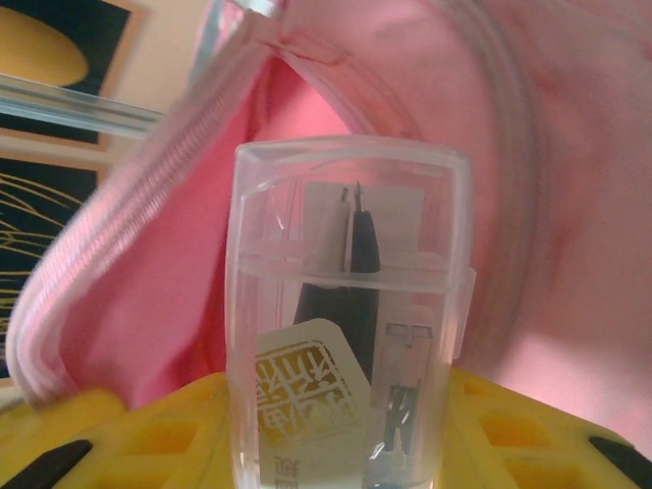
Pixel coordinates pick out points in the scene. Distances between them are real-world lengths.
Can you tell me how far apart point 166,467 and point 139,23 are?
54.7 cm

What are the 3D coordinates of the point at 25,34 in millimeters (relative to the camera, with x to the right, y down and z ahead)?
(-363, -260, 483)

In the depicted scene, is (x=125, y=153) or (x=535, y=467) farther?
(x=125, y=153)

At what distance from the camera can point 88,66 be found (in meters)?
0.548

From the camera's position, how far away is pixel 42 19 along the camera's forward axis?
462mm

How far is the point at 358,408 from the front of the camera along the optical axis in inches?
3.29

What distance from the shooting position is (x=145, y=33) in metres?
0.489

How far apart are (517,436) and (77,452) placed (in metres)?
0.078

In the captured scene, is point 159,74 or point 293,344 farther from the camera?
point 159,74

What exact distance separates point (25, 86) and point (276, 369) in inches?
27.29

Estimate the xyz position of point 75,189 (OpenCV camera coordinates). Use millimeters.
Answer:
(-386, -91, 617)

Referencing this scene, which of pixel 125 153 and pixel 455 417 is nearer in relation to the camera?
pixel 455 417

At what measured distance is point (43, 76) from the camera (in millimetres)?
564

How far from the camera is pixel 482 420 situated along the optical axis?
77 mm

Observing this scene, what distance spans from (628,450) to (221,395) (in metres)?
0.073

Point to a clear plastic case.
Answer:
(346,306)

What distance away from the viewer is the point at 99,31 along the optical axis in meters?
0.483

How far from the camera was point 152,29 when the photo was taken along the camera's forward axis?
483 mm
